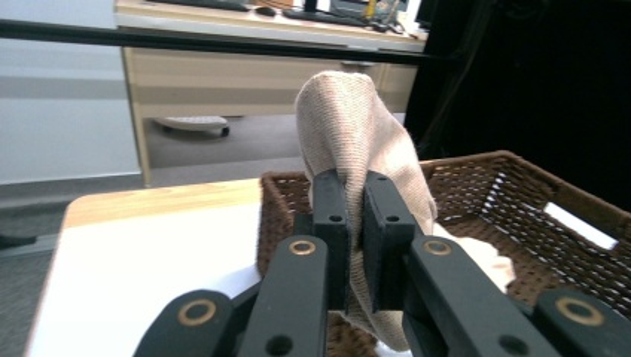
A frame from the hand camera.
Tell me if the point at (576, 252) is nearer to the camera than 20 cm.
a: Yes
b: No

b

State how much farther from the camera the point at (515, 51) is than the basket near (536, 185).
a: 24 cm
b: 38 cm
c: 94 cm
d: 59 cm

c

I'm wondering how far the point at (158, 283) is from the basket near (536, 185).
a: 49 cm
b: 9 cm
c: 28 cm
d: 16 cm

a

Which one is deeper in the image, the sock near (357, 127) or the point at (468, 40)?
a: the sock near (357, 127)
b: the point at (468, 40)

b

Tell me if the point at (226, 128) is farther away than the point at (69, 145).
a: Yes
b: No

a

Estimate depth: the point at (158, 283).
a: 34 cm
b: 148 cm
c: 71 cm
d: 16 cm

a

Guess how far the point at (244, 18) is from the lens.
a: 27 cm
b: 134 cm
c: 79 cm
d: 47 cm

b

